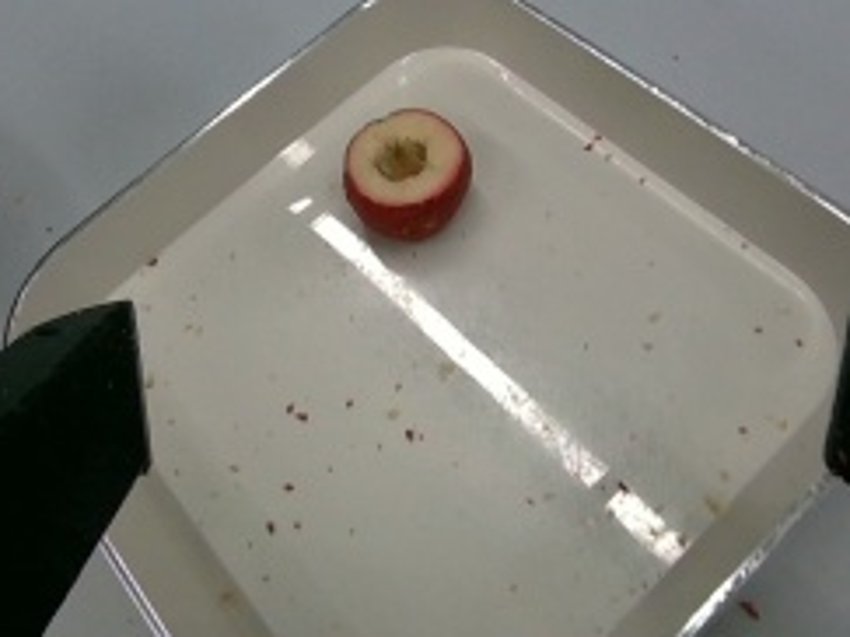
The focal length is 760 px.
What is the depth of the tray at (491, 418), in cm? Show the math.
Actual span ≈ 15.2 cm
Edges: (156, 624), (736, 144)
Span in the image = sqrt((736 - 156)^2 + (624 - 144)^2) = 753 px
Depth = focal length * actual span / span in the image = 760 * 15.2 / 753 = 15.3 cm
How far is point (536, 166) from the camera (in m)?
0.186
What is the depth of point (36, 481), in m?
0.068
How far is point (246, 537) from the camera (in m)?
0.158
